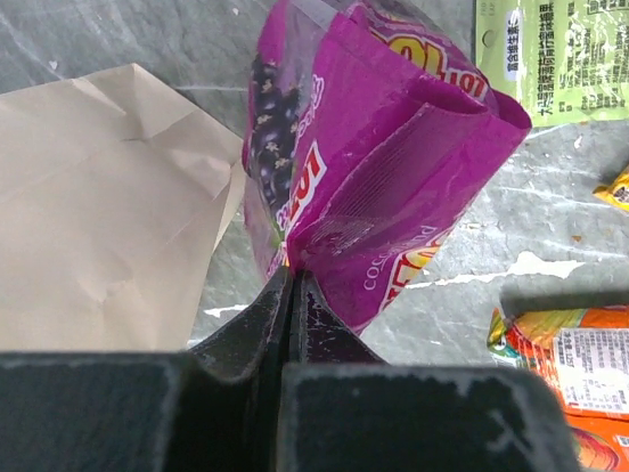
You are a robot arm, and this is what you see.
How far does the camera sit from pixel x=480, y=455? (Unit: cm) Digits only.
3.0

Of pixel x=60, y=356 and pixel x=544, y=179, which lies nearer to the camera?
pixel x=60, y=356

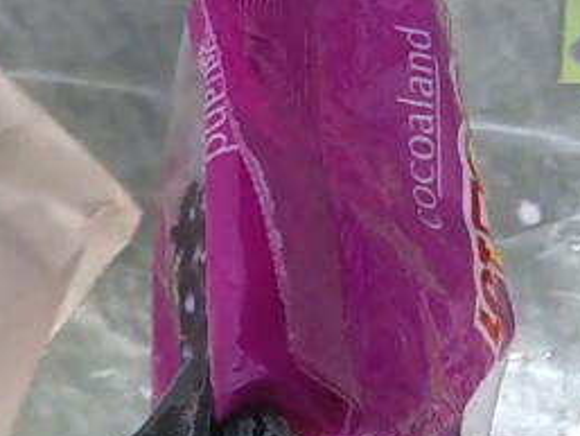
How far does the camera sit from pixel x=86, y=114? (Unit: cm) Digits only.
34.7

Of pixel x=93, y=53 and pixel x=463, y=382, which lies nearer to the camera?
pixel x=463, y=382

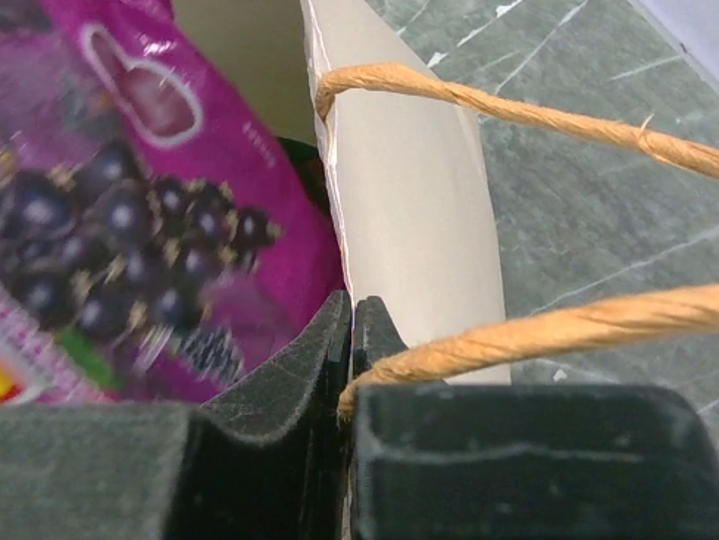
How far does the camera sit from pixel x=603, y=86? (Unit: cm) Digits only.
46.5

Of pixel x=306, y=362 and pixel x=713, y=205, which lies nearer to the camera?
pixel x=306, y=362

